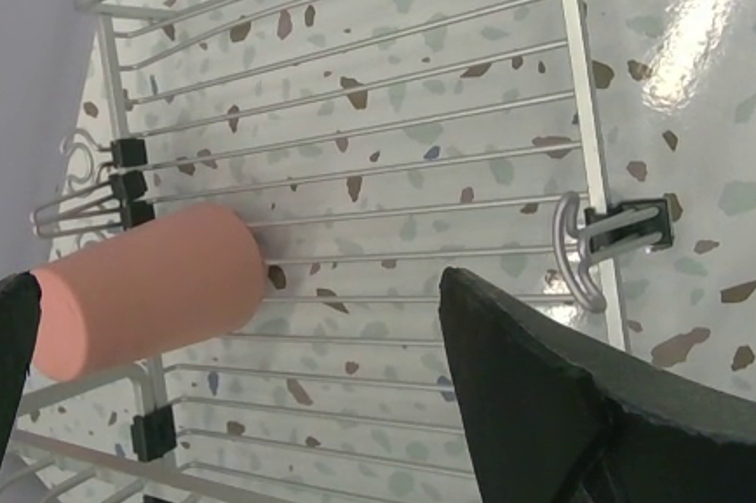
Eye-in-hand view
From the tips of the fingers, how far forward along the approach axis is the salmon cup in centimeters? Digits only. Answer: 11.3
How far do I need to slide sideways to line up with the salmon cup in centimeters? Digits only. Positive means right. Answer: -5.7
